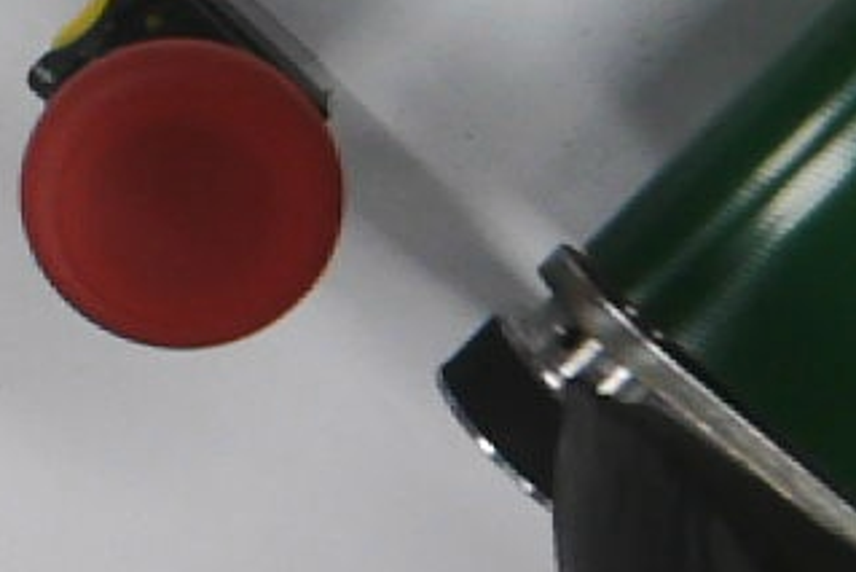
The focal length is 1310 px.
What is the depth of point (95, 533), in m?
0.257
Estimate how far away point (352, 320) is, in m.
0.242
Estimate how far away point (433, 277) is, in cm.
23.9
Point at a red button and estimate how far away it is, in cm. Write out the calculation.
Position in the image: (183, 167)
Edge pixels: (22, 193), (342, 193)
Span in the image = 342 - 22 = 320 px
Real span ~ 3.8 cm
Distance from the camera = focal length * real span / span in the image = 1310 * 3.8 / 320 = 15.6 cm
